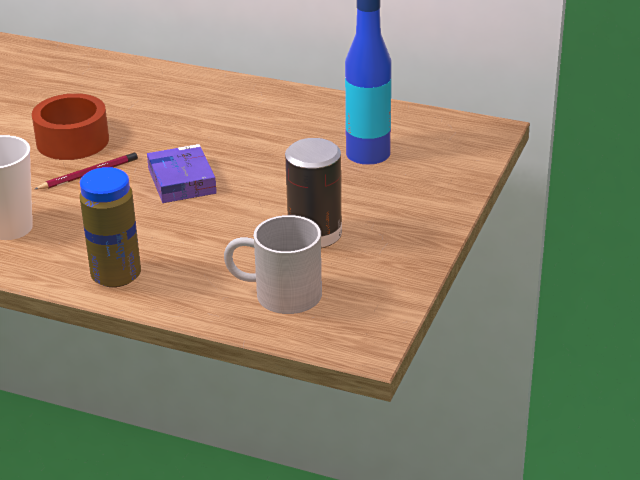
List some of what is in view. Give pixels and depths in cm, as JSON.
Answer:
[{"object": "mug", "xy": [283, 270], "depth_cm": 153.0}]

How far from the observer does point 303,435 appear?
2.582 m

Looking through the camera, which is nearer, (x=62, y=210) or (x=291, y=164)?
(x=291, y=164)

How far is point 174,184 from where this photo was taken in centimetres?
174.9

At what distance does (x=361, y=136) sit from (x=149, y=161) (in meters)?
0.280

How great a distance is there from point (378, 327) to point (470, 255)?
0.697m

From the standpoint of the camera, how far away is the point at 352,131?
1810mm

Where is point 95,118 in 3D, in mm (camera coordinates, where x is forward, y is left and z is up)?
(1847, 301, 163)

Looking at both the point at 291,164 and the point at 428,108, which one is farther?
the point at 428,108

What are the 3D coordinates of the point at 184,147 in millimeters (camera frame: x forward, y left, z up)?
(1823, 179, 123)

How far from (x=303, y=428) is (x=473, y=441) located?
33.4 cm

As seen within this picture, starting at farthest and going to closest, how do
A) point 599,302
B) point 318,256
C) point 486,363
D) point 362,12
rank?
point 599,302
point 486,363
point 362,12
point 318,256

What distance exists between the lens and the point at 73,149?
72.58 inches

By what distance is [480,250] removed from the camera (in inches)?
86.57

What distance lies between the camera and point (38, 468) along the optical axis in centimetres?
265.1

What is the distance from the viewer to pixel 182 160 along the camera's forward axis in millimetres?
1796

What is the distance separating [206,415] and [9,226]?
3.424 ft

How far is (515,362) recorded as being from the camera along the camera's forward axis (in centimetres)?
229.6
